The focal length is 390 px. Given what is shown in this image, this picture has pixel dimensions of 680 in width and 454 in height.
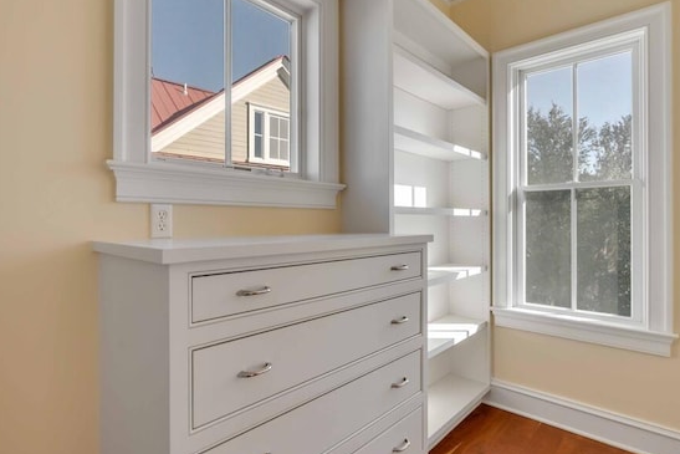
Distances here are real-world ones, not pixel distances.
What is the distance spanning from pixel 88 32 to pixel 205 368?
1.01 metres

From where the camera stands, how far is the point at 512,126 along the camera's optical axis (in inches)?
96.5

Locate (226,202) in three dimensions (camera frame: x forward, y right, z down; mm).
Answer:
(1444, -413, -93)

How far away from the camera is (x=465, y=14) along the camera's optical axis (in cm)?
262

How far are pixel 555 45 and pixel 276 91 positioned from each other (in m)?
1.68

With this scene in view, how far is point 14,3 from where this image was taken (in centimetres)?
103

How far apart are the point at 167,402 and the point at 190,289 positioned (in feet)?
0.80

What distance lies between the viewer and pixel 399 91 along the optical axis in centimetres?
228

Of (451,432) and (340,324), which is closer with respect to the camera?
(340,324)

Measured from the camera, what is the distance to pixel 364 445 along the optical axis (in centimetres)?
133

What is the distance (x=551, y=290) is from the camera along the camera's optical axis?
2.35 m

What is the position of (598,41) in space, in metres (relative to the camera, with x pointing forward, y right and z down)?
(2.08, 1.43, -1.02)

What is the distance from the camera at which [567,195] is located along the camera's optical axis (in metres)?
2.27

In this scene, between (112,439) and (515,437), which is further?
(515,437)

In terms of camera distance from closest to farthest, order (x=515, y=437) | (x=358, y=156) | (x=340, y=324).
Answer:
(x=340, y=324), (x=358, y=156), (x=515, y=437)

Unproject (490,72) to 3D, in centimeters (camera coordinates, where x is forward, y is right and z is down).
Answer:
(251, 99, -101)

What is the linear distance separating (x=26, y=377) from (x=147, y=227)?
0.49 meters

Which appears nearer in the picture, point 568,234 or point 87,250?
point 87,250

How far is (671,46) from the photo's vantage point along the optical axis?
1843 mm

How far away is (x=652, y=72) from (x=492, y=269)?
1.35m

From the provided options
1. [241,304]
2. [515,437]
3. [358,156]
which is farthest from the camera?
[515,437]

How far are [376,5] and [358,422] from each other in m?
1.72

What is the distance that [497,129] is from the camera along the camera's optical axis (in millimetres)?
2478
